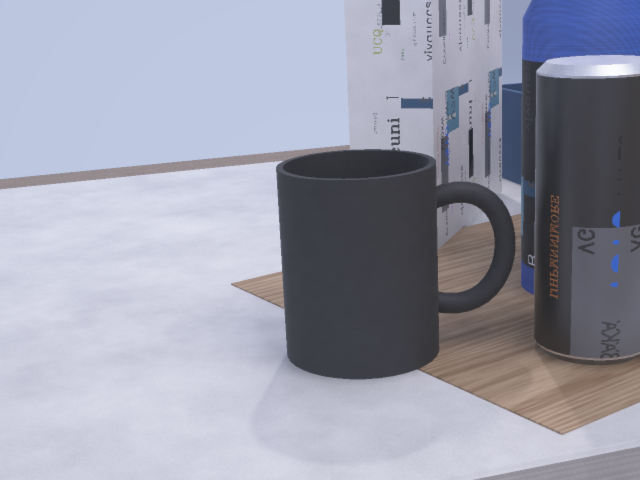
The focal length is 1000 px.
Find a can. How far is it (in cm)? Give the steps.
Pixel: (588, 209)
Opposite edges: (587, 56), (587, 364)
Span in pixels = 364 - 56 = 308 px
Actual span ~ 13.6 cm
Distance = focal length * actual span / span in pixels = 1000 * 13.6 / 308 = 44.2 cm
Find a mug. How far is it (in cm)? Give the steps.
Pixel: (373, 260)
Opposite edges: (282, 269), (514, 255)
Span in pixels = sqrt((514 - 282)**2 + (269 - 255)**2) = 232 px
Actual span ~ 10.9 cm
Distance = focal length * actual span / span in pixels = 1000 * 10.9 / 232 = 47.0 cm
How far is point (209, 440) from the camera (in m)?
0.397
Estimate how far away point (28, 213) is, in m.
0.805
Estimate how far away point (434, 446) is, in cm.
38.3
